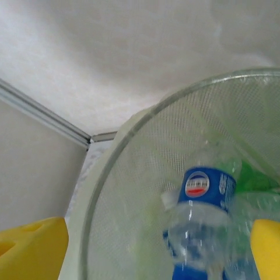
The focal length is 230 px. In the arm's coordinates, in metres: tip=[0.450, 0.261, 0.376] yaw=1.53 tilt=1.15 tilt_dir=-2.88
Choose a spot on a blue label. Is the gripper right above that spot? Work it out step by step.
Blue label: pixel (204, 199)
Spot straight below the gripper: (253, 270)
Gap right in the image ~ -0.025 m
Gap up in the image ~ 0.060 m
Image right, in the arm's axes = (cos(yaw), sin(yaw)) = (cos(1.53), sin(1.53)) = (0.041, 0.999)
Image up, in the arm's axes = (-sin(yaw), cos(yaw)) = (-0.999, 0.041)
Move = gap right * image right + gap up * image up = -0.025 * (0.041, 0.999) + 0.060 * (-0.999, 0.041) = (-0.061, -0.023) m
Target = tip + move = (0.450, 0.261) + (-0.061, -0.023) = (0.389, 0.238) m
Distance to move = sqrt((-0.061)**2 + (-0.023)**2) = 0.065 m
Lined up (within 0.02 m)? 0.065 >= 0.02, so no
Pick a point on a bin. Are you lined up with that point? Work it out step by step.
Bin: pixel (141, 176)
Spot straight below the gripper: (253, 270)
Gap right in the image ~ -0.101 m
Gap up in the image ~ 0.104 m
Image right, in the arm's axes = (cos(yaw), sin(yaw)) = (cos(1.53), sin(1.53)) = (0.041, 0.999)
Image up, in the arm's axes = (-sin(yaw), cos(yaw)) = (-0.999, 0.041)
Move = gap right * image right + gap up * image up = -0.101 * (0.041, 0.999) + 0.104 * (-0.999, 0.041) = (-0.108, -0.097) m
Target = tip + move = (0.450, 0.261) + (-0.108, -0.097) = (0.342, 0.164) m
Distance to move = sqrt((-0.108)**2 + (-0.097)**2) = 0.145 m
Lined up (within 0.02 m)? 0.145 >= 0.02, so no
